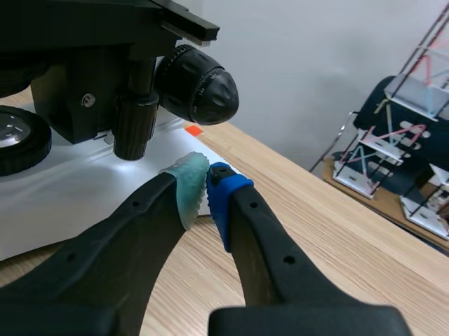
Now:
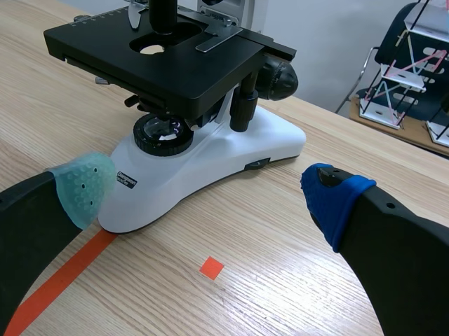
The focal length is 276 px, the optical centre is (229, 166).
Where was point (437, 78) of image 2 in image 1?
[413, 153]
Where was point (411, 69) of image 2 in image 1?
[388, 139]
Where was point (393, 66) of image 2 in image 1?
[372, 132]
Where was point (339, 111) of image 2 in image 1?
[313, 171]
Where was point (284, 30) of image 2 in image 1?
[266, 79]
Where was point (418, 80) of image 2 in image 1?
[395, 151]
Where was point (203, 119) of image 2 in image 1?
[74, 128]
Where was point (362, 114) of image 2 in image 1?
[335, 177]
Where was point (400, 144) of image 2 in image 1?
[376, 218]
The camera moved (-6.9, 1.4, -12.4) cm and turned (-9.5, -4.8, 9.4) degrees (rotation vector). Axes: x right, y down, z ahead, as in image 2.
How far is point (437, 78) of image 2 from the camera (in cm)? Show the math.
In image 1: (413, 153)
Lens distortion: too large to triangulate
Estimated depth: about 108.3 cm
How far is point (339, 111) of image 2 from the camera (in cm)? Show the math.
In image 1: (313, 171)
Lens distortion: small
Without the rotation = (313, 171) rotated by (9.5, 4.8, -9.4) degrees = (336, 108)
Shift in x = 336 - 339 = -3 px, too small to triangulate
Estimated depth: about 139.1 cm
